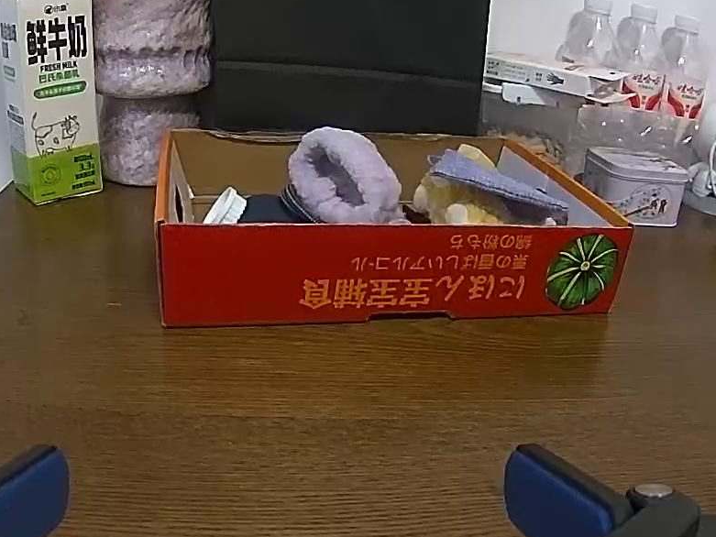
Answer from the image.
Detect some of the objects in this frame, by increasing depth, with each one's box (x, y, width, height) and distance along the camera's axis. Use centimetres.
- red cardboard box: [155, 130, 478, 197]; 41.0 cm
- fluffy lavender scrunchie: [288, 126, 114, 98]; 50.4 cm
- clear plastic bottle: [661, 15, 49, 103]; 66.9 cm
- clear plastic bottle: [606, 5, 60, 105]; 67.9 cm

